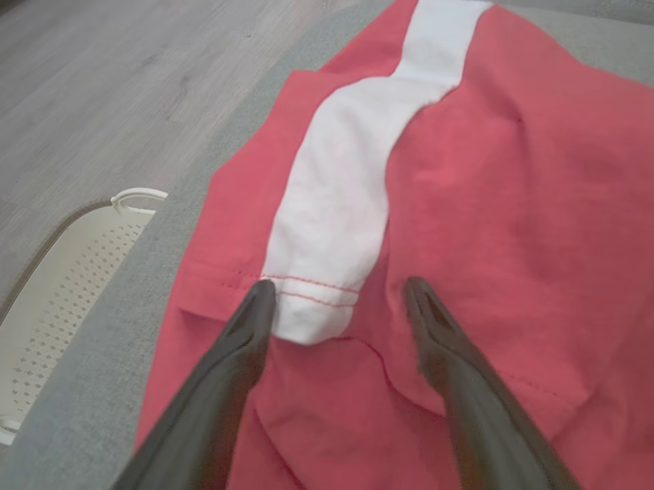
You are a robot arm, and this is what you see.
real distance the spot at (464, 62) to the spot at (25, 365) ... 21.8 in.
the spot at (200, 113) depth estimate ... 31.8 in.
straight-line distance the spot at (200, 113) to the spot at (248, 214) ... 31.2 in.
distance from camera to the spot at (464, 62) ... 4.9 in.
